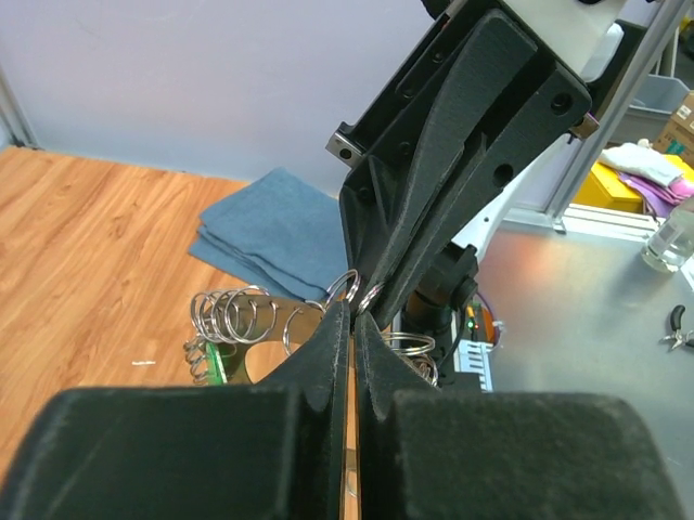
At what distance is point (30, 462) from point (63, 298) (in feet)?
2.066

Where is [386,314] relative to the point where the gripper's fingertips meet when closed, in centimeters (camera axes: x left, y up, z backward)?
(-1.3, 0.0, -0.4)

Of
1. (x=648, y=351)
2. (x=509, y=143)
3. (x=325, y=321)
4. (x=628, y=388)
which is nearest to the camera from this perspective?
(x=325, y=321)

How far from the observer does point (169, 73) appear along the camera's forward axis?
0.696 meters

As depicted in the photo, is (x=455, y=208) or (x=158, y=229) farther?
(x=158, y=229)

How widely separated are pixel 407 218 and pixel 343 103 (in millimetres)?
608

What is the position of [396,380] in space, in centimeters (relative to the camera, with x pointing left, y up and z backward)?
(-0.8, -2.3, -8.3)

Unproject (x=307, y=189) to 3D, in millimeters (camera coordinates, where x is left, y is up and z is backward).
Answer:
(80, 129, -734)

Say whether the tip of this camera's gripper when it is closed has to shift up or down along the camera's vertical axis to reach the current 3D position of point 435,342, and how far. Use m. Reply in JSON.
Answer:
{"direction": "down", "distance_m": 0.084}

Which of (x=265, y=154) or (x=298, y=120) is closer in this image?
(x=298, y=120)

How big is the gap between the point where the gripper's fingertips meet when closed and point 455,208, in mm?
57

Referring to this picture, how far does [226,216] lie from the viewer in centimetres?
65.8

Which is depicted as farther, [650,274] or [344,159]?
[650,274]

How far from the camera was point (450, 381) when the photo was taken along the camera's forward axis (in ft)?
1.726

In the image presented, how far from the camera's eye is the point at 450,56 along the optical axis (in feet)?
0.521

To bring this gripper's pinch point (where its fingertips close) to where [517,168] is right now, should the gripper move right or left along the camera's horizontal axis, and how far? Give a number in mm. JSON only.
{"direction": "right", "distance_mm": 65}

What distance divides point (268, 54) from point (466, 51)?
600mm

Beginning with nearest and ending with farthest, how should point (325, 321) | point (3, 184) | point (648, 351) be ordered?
point (325, 321), point (648, 351), point (3, 184)

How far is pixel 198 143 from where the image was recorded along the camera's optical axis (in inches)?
30.93

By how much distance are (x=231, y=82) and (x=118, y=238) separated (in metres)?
0.310

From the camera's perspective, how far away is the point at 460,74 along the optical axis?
0.149 metres

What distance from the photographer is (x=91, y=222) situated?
64.9 cm

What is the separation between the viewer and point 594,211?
82.8 cm

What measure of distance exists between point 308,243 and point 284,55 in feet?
0.978

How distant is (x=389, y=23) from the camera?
0.614 metres

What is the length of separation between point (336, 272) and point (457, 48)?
1.543 feet

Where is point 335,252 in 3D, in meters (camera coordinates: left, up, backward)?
(0.027, 0.016, -0.642)
